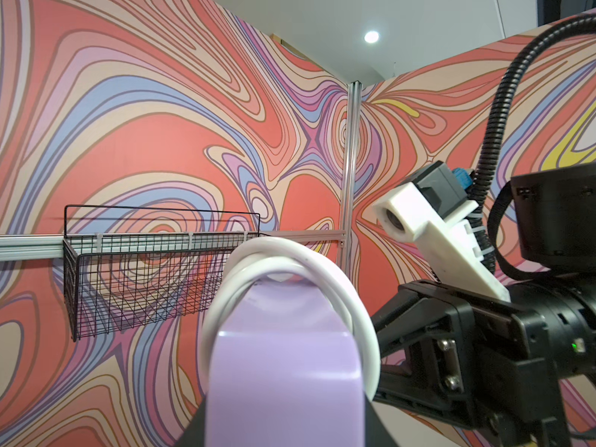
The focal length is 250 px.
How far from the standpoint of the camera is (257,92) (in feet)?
2.14

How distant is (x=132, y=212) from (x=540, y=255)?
553 millimetres

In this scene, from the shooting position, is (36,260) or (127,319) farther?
(127,319)

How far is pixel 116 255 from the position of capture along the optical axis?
431 mm

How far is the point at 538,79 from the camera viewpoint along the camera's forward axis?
23.95 inches

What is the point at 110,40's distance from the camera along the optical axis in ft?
1.35

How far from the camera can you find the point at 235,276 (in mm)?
95

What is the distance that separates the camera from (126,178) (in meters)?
0.44

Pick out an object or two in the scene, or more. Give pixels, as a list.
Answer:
- cord [294,263]

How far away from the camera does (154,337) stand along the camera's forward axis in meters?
0.50

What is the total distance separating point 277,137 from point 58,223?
1.694 feet

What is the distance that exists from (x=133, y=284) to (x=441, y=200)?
1.679ft

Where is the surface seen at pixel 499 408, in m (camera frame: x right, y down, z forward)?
(0.112, 0.097, 0.149)

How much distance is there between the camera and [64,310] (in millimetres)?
387

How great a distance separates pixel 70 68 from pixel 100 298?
35.7 cm

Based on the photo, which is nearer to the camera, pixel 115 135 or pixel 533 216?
pixel 533 216

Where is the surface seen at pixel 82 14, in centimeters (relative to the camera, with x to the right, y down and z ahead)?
(-35.1, -31.9, 38.1)

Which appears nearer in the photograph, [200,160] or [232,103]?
[200,160]
